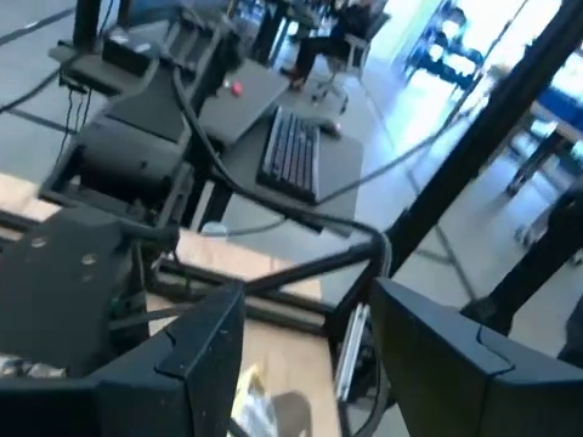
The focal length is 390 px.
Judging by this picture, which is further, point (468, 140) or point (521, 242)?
point (521, 242)

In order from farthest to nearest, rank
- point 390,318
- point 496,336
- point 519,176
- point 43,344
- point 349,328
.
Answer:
point 519,176
point 349,328
point 43,344
point 390,318
point 496,336

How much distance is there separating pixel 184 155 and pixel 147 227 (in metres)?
0.067

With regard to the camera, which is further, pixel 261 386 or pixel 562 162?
pixel 562 162

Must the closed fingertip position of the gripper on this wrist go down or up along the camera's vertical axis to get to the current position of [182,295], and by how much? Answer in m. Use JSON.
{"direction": "down", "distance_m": 0.107}

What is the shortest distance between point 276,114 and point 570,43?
2.728 feet

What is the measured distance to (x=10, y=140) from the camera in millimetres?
2000

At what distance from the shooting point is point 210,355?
70mm

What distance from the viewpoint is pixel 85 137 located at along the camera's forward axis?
0.802 ft

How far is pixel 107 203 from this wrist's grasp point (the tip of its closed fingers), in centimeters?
17.9

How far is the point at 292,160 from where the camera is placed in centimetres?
98.3

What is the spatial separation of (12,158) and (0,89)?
2.320ft

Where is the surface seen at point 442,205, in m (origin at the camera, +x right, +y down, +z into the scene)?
(0.205, -0.017, 0.550)

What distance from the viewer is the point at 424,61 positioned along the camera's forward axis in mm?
5085

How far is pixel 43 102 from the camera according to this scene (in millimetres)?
2374

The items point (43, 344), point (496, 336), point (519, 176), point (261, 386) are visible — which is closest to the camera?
point (496, 336)

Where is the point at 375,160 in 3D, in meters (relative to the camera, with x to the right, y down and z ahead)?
(0.751, -0.518, 3.593)

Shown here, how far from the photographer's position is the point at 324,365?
2.204 ft

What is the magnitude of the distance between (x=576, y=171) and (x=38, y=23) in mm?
5213

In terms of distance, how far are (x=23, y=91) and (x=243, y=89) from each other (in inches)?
78.94

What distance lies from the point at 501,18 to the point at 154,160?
17.905 feet

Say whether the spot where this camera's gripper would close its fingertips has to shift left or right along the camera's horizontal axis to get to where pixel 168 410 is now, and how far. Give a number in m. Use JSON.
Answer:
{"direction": "left", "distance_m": 0.020}

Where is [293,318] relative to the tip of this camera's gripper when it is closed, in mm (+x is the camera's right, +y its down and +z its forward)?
(-1, 160, 596)

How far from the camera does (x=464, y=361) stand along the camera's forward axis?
0.065 metres

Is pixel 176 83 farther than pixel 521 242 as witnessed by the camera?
No

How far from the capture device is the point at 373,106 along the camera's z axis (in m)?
4.754

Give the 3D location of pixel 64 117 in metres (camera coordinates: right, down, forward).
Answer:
(-1.414, -0.633, 2.364)
